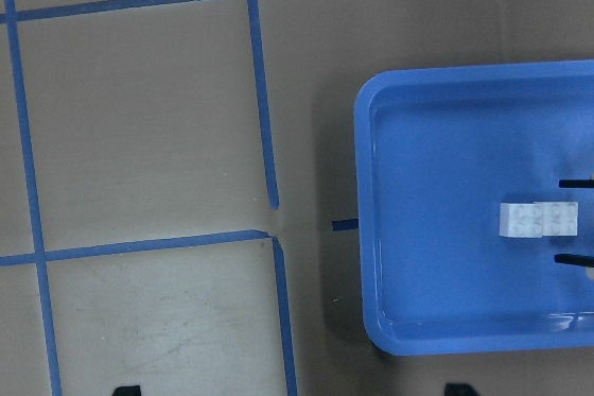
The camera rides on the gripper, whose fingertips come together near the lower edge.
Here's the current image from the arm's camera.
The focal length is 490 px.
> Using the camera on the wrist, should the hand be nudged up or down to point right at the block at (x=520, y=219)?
up
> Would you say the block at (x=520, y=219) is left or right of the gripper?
right
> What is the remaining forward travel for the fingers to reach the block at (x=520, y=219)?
30.8 cm
